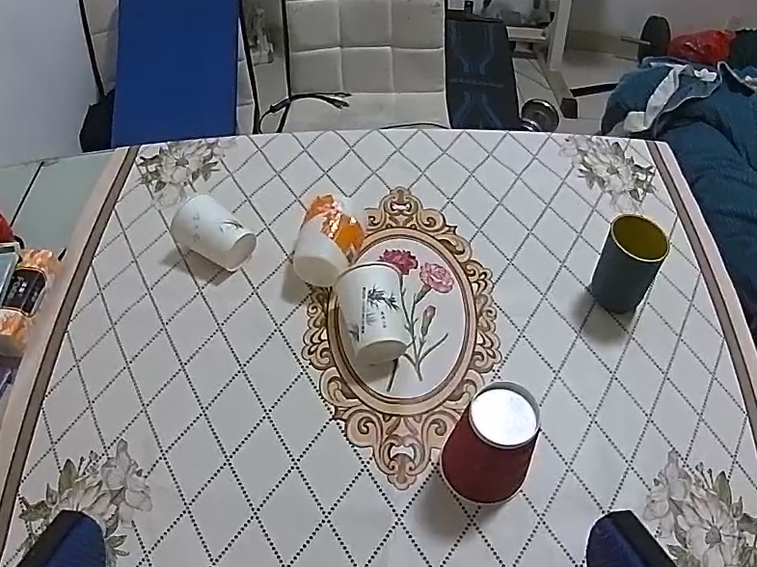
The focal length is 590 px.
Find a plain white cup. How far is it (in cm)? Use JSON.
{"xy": [202, 228], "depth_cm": 66.7}
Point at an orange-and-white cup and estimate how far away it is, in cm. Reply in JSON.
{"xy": [330, 237], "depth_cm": 63.5}
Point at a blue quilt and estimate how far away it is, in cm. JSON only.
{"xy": [737, 149], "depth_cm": 139.7}
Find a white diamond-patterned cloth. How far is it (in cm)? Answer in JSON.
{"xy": [255, 528], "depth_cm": 52.3}
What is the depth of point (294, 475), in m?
0.552
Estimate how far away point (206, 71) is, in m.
1.204
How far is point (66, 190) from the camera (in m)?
0.818
